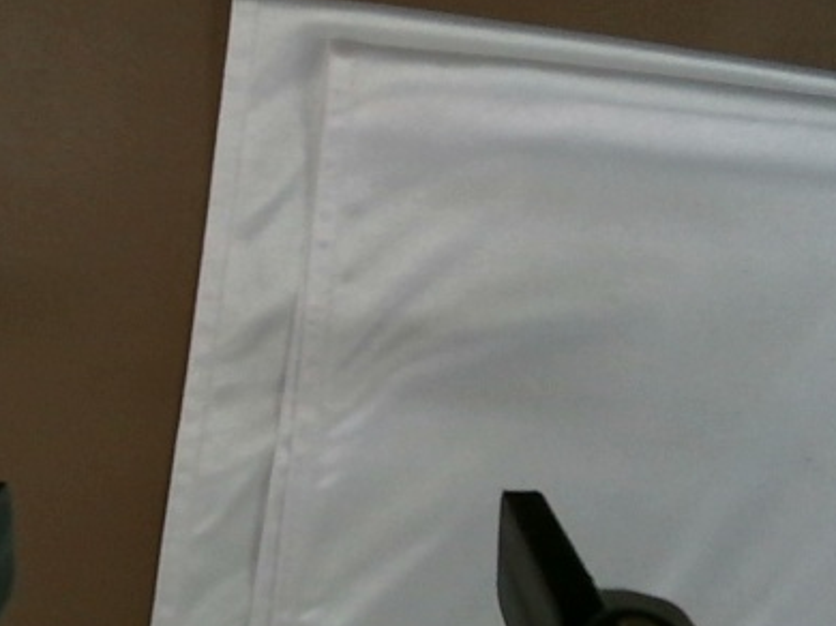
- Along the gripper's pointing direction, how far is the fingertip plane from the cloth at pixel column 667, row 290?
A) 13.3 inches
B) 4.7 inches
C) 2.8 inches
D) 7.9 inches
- D)
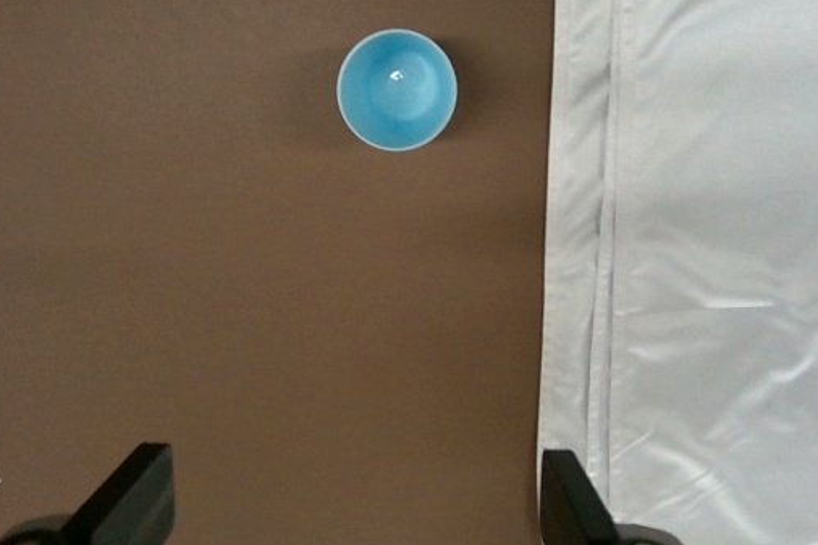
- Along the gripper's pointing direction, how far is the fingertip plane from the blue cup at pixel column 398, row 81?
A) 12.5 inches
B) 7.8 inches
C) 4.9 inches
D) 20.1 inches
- A)
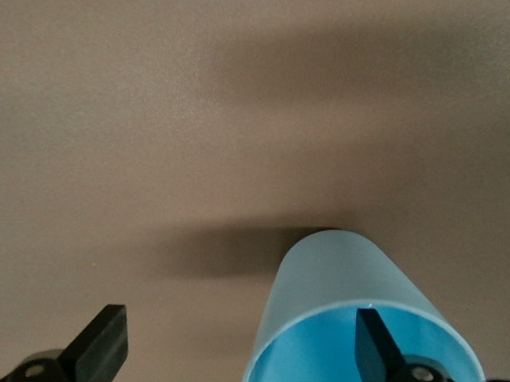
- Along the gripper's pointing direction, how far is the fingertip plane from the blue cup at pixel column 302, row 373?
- 0.2 inches.
